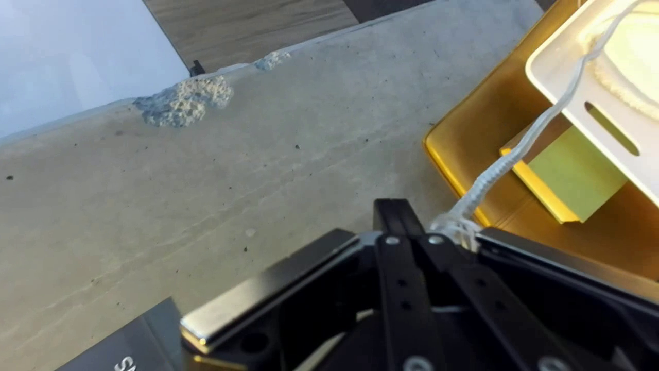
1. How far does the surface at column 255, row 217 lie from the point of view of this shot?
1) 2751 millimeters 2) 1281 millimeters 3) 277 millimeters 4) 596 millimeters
4)
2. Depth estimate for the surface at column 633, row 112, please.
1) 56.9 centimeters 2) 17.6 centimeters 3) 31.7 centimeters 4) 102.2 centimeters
1)
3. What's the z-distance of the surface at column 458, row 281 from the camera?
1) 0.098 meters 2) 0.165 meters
1)
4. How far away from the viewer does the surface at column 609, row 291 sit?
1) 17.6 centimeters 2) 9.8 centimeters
2)
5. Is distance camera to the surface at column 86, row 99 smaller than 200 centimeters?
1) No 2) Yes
2)
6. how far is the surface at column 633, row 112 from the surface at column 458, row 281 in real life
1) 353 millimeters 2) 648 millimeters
2)
